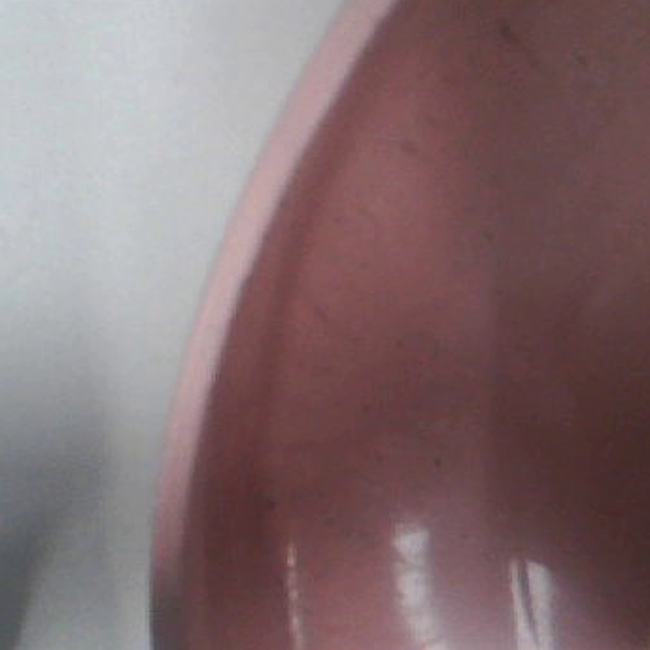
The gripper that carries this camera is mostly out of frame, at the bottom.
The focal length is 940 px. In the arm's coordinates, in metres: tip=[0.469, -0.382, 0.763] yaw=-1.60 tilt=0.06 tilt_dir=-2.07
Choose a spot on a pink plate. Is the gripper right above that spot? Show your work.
Pink plate: pixel (450, 352)
Spot straight below the gripper: (301, 634)
Error right in the picture ≈ 0.018 m
Error up in the picture ≈ 0.036 m
Picture right, in the arm's axes = (cos(yaw), sin(yaw)) = (cos(-1.60), sin(-1.60)) = (-0.029, -1.000)
Picture up, in the arm's axes = (-sin(yaw), cos(yaw)) = (1.000, -0.029)
Move = error right * picture right + error up * picture up = 0.018 * (-0.029, -1.000) + 0.036 * (1.000, -0.029) = (0.035, -0.019) m
Target = tip + move = (0.469, -0.382) + (0.035, -0.019) = (0.504, -0.401) m
Length of the move = sqrt(0.035^2 + (-0.019)^2) = 0.040 m
Lined up (within 0.02 m)? 0.040 >= 0.02, so no
